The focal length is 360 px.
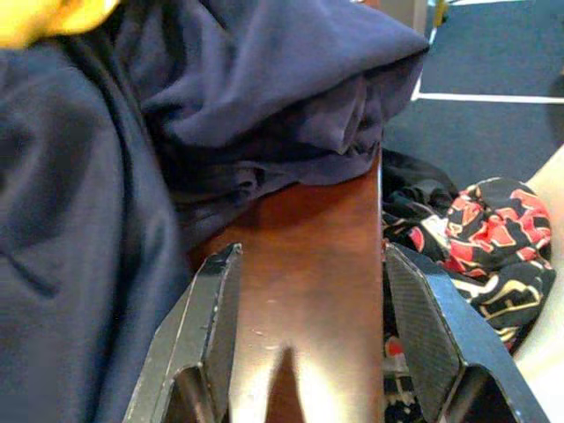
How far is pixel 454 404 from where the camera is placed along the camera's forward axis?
7.2cm

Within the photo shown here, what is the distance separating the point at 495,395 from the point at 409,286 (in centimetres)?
3.3

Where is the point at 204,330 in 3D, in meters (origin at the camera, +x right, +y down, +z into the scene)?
(-0.015, 0.025, 0.072)

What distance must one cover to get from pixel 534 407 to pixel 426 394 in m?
0.03

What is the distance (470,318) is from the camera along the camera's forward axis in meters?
0.07

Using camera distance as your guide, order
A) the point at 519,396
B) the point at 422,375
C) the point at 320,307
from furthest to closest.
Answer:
the point at 320,307 > the point at 422,375 > the point at 519,396

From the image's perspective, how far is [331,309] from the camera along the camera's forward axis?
0.17m

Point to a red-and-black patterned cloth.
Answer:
(493, 239)

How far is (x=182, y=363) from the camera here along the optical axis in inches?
2.60

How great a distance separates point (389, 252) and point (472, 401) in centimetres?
4.7

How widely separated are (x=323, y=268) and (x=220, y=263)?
0.10m

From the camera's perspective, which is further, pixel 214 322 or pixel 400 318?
pixel 400 318

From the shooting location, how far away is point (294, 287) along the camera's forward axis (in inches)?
7.14

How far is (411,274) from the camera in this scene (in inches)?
3.59

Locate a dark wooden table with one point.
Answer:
(308, 229)

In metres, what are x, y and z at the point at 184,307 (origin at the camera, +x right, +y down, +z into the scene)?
(-0.021, 0.022, 0.078)

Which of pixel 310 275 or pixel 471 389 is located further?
pixel 310 275

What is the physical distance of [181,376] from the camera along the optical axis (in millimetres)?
65

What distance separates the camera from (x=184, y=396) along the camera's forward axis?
6.6cm
